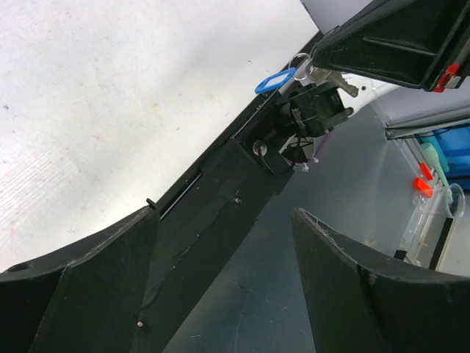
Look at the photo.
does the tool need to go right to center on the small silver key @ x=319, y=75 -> Yep.
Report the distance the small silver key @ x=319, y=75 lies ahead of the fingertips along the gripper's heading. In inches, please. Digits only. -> 4.9
